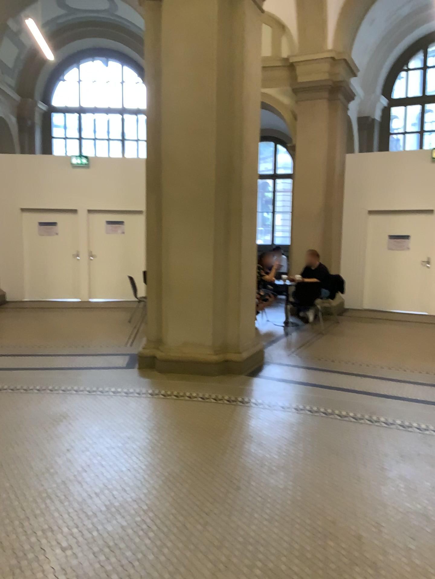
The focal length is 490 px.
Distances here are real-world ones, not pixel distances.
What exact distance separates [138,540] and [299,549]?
79 centimetres

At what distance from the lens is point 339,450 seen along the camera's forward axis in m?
3.43

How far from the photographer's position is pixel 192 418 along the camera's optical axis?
13.0 ft

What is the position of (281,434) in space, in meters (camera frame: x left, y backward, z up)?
(-0.47, -3.68, -1.11)

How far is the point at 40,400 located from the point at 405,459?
3.03 meters

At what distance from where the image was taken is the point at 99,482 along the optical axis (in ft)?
9.66

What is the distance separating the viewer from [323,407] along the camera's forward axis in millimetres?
4266

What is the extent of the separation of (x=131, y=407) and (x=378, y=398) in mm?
2265

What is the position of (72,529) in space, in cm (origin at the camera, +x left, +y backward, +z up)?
(74, -247, -123)

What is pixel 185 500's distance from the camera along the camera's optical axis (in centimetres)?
276

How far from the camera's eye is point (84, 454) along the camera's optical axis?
330 centimetres

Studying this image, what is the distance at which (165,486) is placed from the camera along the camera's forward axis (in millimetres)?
2902

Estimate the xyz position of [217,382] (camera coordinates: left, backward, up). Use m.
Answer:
(0.01, -4.93, -0.96)

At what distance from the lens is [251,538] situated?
7.97ft

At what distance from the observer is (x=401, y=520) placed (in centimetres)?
259
